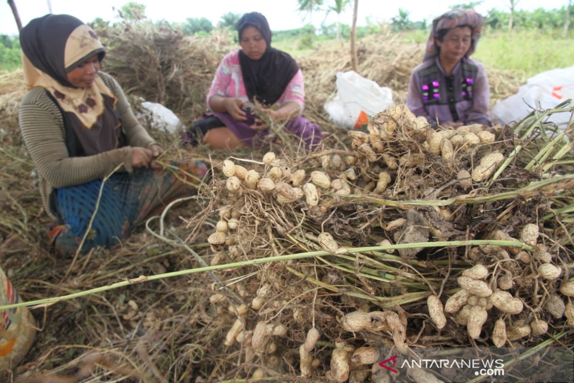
In this picture, how far from the camera is the woman wearing pink shirt at (253, 86)?

2.30 meters

Before I do anything, I need to know how wide the woman at (86, 140) is.

0.43 meters

Give me the depth of the headscarf at (51, 75).

1.60 meters

Say how far the woman at (86, 140) is from the headscarf at (51, 75).

0.26 meters

